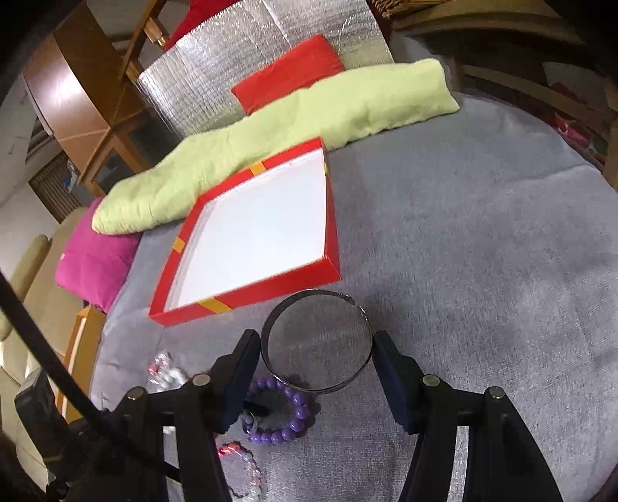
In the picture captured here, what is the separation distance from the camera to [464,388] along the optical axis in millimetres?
106

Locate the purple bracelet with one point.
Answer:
(286,413)

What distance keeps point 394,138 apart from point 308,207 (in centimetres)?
18.9

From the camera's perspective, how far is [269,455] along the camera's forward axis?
12.9 centimetres

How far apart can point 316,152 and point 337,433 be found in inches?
14.63

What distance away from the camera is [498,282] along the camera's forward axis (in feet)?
0.43

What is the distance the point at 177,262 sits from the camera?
0.34m

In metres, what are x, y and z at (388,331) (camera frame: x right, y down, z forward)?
(0.051, 0.040, 0.151)

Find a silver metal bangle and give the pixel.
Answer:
(317,342)

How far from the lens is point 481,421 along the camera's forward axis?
52mm

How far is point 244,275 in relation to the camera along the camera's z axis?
249mm

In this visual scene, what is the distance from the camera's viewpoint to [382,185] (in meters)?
0.25

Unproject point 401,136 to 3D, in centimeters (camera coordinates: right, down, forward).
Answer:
(13.8, -21.2, 30.9)

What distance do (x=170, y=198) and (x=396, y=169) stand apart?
41.6cm

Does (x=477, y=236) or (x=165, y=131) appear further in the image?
(x=165, y=131)

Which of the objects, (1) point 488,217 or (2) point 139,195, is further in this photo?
(2) point 139,195

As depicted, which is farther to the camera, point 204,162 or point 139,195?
point 139,195

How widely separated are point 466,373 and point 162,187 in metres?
0.57

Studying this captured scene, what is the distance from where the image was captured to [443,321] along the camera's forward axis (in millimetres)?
137
